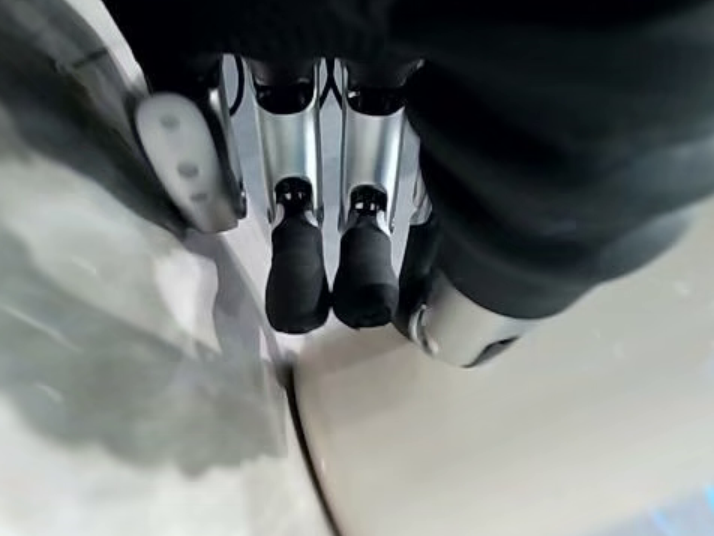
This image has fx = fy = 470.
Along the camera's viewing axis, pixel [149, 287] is 8.8 cm out.
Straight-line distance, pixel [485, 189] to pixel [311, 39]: 3.0 cm.
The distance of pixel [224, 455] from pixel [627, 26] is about 9.4 cm.
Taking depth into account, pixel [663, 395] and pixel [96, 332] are 14.1 cm apart.
